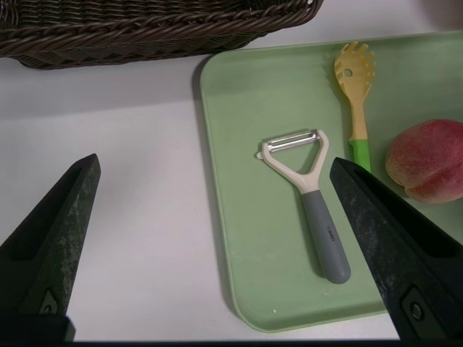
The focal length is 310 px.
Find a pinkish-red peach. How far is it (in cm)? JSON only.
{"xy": [438, 158], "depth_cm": 24.9}
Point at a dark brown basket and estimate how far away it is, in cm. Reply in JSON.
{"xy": [57, 34], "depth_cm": 21.3}
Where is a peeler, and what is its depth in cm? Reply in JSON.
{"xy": [329, 247], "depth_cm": 27.3}
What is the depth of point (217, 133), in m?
0.31
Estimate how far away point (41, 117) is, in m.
0.30
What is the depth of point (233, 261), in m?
0.29
